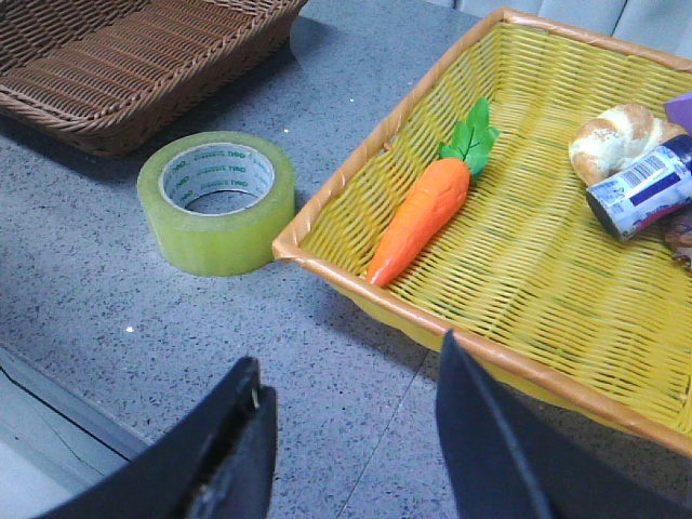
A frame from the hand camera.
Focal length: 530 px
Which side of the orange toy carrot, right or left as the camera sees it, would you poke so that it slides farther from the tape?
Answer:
Left.
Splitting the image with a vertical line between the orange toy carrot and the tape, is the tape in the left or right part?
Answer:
Left.
